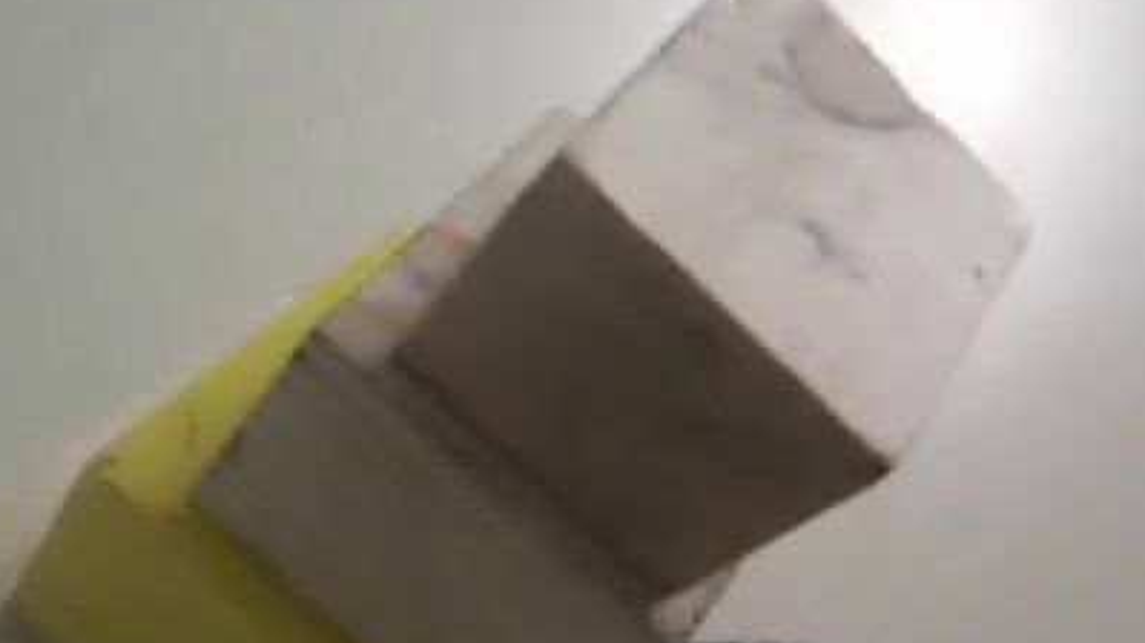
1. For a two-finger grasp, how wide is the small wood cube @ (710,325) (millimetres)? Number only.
52
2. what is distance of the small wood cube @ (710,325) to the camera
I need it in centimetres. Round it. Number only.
11
